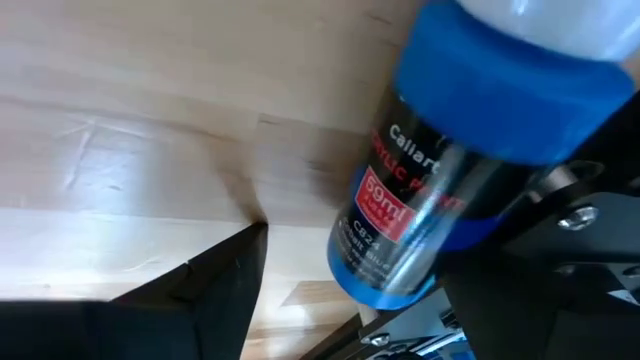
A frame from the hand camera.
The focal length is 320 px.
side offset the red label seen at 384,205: 0.4 centimeters to the right
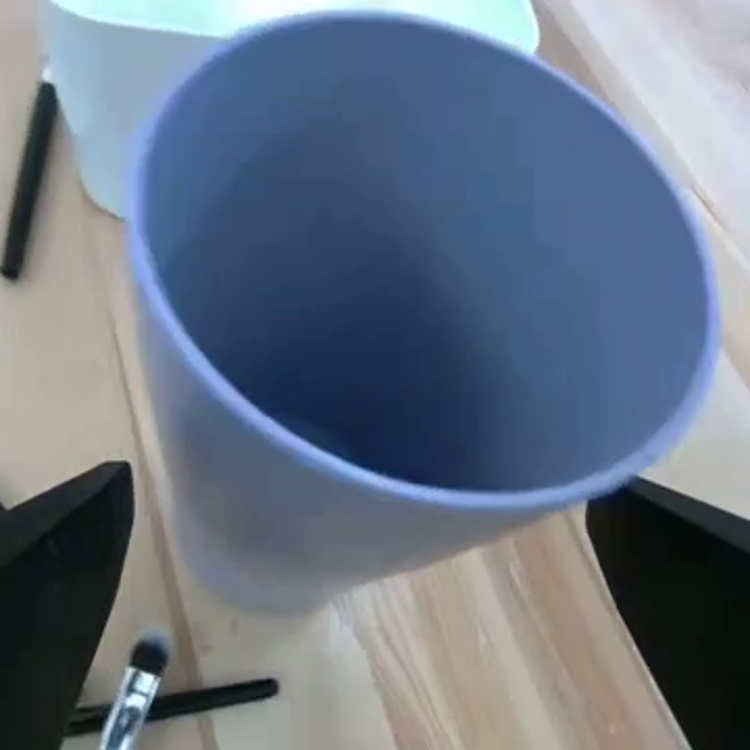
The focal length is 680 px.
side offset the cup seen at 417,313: 1.3 centimeters to the right
